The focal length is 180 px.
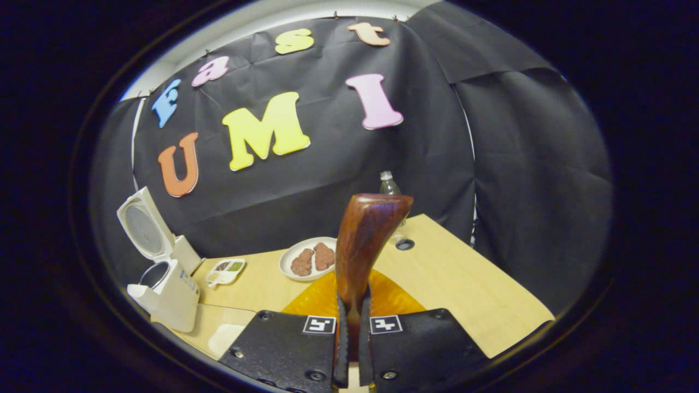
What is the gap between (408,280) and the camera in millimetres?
331

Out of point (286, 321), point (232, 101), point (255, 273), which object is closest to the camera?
point (286, 321)

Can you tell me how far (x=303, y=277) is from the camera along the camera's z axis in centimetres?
39.4

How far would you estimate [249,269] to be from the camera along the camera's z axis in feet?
1.580

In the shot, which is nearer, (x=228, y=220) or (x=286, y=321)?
(x=286, y=321)

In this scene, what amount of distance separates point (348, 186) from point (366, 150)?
175 millimetres

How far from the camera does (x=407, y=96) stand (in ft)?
1.972

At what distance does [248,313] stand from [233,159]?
2.064 feet

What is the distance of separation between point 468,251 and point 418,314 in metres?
0.396

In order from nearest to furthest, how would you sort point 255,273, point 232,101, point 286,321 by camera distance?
point 286,321 → point 255,273 → point 232,101

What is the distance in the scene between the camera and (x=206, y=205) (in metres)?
0.586

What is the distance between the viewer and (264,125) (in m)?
0.576

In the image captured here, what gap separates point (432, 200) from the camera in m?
0.737

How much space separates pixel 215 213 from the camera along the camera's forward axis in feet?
1.984

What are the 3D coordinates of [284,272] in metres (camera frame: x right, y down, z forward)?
(-0.174, 0.220, 0.410)

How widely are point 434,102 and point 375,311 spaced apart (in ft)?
2.816

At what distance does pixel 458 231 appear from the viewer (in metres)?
0.797

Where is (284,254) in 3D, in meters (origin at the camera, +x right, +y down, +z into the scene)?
(-0.205, 0.195, 0.508)

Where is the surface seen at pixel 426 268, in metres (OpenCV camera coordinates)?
(0.178, 0.178, 0.348)

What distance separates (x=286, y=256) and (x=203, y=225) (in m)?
0.494

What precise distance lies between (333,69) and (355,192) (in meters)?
0.624

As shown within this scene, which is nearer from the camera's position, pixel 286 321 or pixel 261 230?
pixel 286 321
